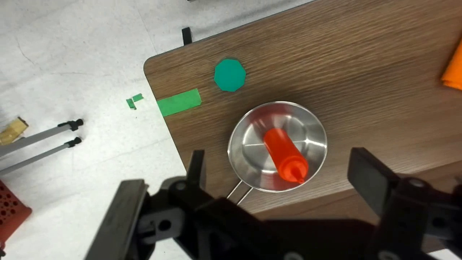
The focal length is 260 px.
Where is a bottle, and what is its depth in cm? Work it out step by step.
Position in the image: (284, 153)
Opposite edges: (274, 164), (296, 148)
Apparent size = √((296 - 274)² + (164 - 148)²) = 27 px
Actual size ≈ 3.3 cm
Distance = focal length × actual size / apparent size = 260 × 3.3 / 27 = 31.8 cm
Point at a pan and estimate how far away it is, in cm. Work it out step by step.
Position in the image: (249, 146)
Opposite edges: (236, 174), (318, 120)
Apparent size = √((318 - 236)² + (174 - 120)²) = 98 px
Actual size ≈ 13.7 cm
Distance = focal length × actual size / apparent size = 260 × 13.7 / 98 = 36.3 cm
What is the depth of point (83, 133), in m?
1.113
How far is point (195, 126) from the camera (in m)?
0.387
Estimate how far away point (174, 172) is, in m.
1.194
